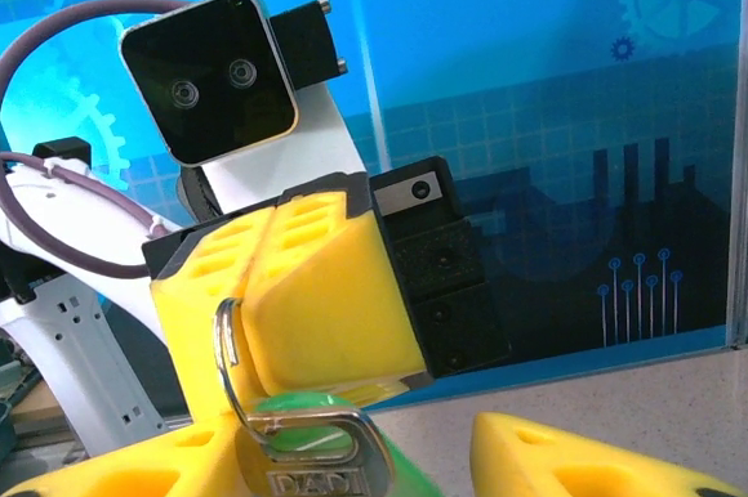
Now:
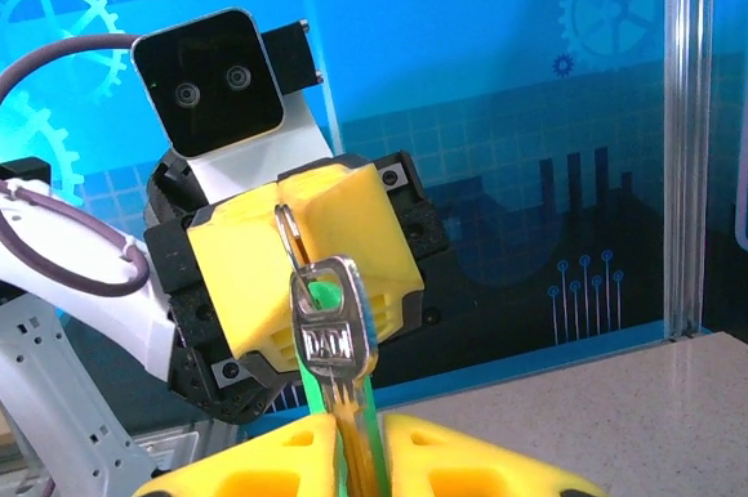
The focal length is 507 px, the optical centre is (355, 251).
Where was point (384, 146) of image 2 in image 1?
[427, 134]
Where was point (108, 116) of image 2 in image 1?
hidden
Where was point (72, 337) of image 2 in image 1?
[111, 318]
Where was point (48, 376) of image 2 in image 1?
[83, 355]
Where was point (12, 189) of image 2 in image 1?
[48, 167]
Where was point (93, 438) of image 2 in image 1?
[126, 418]
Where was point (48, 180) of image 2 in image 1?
[88, 160]
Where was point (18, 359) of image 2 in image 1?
[57, 337]
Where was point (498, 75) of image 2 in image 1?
[550, 60]
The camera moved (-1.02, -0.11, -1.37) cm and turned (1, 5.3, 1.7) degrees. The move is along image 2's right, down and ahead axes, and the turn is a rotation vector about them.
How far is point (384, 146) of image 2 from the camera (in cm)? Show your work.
In image 1: (427, 134)
Lens distortion: small
Corrected for the turn = (427, 134) rotated by (-1, -5.3, -1.7) degrees = (376, 143)
Parallax in x = 376 - 384 = -8 px, too small to triangulate
Estimated depth: about 69.3 cm
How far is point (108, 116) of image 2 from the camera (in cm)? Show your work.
In image 1: hidden, so can't triangulate
Estimated depth: about 64.0 cm
